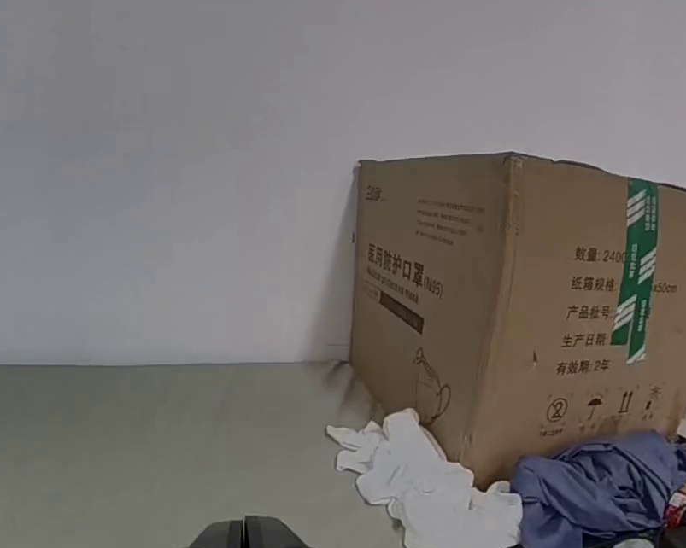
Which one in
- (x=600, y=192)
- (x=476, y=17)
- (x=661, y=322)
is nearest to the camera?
(x=600, y=192)

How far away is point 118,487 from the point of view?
597 millimetres

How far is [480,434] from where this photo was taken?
0.66 meters

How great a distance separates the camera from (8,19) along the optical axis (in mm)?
850

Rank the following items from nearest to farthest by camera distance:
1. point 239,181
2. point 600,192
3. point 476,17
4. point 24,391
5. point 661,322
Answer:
point 600,192 → point 661,322 → point 24,391 → point 239,181 → point 476,17

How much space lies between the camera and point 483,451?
2.169 ft

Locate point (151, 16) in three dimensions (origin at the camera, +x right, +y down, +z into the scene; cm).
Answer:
(-40.9, -60.0, 95.4)

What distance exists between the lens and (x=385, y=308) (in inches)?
39.27

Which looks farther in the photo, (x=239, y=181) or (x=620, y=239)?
(x=239, y=181)

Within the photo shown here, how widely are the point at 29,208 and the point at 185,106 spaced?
43.5cm

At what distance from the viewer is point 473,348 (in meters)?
0.67

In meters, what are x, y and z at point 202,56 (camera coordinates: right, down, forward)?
(-0.302, -0.501, 1.006)

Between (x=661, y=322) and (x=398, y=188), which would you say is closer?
(x=661, y=322)

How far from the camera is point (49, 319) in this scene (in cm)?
100.9

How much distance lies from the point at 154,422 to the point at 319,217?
60.7 cm

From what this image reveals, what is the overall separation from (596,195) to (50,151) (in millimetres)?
1070

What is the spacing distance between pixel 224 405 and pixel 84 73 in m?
0.80

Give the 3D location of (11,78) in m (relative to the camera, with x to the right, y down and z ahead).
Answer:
(-0.735, -0.475, 0.882)

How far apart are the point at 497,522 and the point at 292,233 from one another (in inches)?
30.89

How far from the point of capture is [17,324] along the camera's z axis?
3.234 feet

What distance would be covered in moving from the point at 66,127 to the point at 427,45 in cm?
89.1

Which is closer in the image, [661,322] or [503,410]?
[503,410]

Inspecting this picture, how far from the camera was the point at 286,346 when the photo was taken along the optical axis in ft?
3.91
